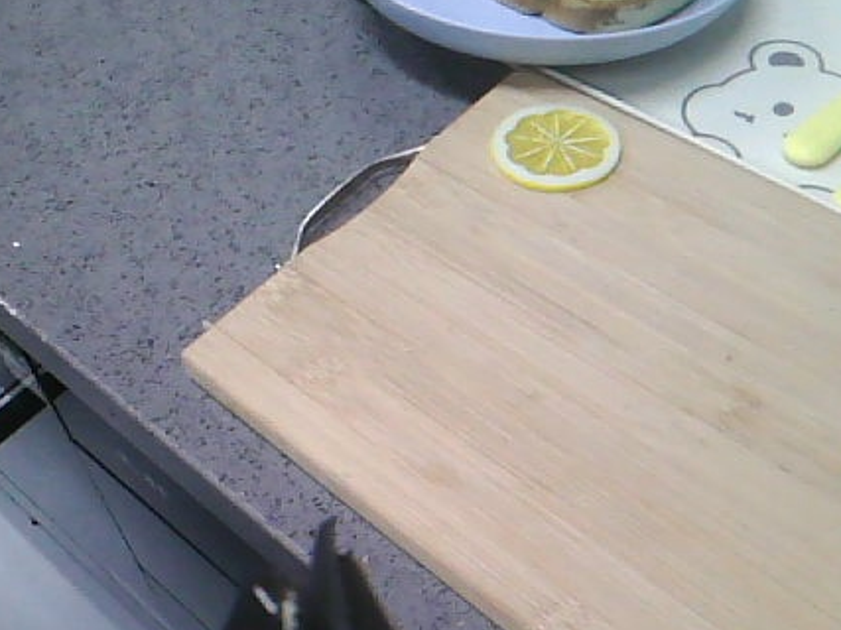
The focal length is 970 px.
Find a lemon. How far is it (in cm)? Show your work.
Position in the image: (550, 146)
Edges: (491, 148), (619, 148)
Span in the image = 619 - 491 = 128 px
Actual span ≈ 5.7 cm
Depth = focal length × actual span / span in the image = 970 × 5.7 / 128 = 43.2 cm
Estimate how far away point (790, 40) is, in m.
0.51
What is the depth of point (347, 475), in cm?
36.7
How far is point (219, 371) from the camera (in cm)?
40.2
